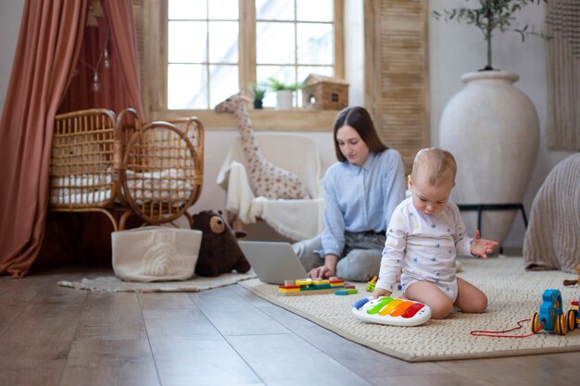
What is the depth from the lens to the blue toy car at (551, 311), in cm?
164.6
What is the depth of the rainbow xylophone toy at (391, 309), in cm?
182.7
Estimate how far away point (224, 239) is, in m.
3.38
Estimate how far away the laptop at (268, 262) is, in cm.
270.3
